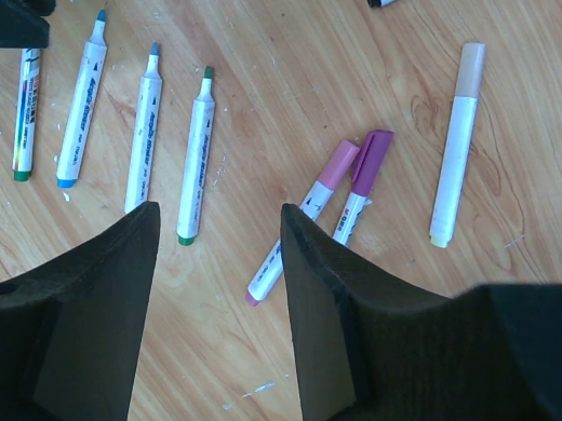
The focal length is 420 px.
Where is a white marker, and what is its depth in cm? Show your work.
Location: (96, 49)
Edges: (63, 187), (104, 10)
Size in pixels = √((104 - 63)² + (187 - 10)²) = 182 px
True size ≈ 11.0 cm
Depth = focal length · true size / size in pixels = 420 · 11.0 / 182 = 25.4 cm
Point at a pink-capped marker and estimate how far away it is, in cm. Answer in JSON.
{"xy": [373, 151], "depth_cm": 24.8}
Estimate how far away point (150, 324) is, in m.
0.29
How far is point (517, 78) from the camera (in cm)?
24.5
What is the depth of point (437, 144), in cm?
25.5
